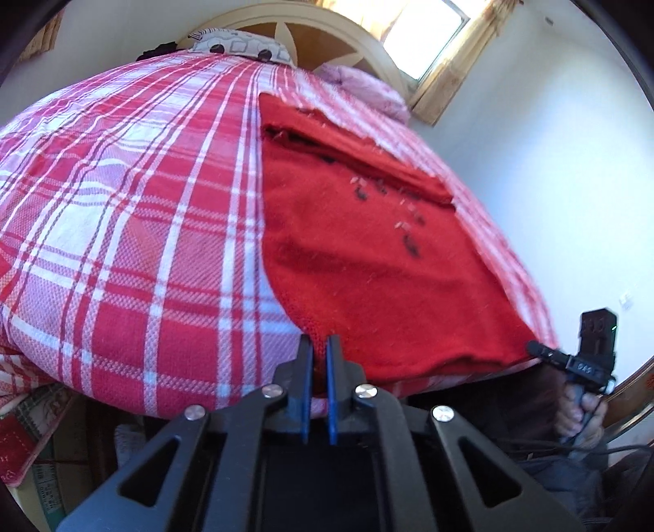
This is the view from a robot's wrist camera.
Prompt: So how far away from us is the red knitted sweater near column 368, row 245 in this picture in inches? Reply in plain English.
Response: The red knitted sweater near column 368, row 245 sits 9 in from the camera.

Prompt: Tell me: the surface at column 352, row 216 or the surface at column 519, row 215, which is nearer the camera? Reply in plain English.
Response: Between the surface at column 352, row 216 and the surface at column 519, row 215, the one more in the foreground is the surface at column 352, row 216.

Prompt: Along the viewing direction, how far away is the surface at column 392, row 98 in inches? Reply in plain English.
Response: The surface at column 392, row 98 is at a depth of 49 in.

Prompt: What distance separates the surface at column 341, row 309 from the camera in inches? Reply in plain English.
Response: The camera depth at the surface at column 341, row 309 is 7 in.

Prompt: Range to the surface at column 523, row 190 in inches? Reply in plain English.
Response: In this image, the depth of the surface at column 523, row 190 is roughly 50 in.

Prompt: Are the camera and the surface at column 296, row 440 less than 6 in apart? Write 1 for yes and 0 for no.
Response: 1

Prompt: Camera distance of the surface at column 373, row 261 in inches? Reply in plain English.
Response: The surface at column 373, row 261 sits 8 in from the camera.

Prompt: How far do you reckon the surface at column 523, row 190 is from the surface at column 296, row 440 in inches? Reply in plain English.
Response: The Euclidean distance from the surface at column 523, row 190 to the surface at column 296, row 440 measures 81 in.

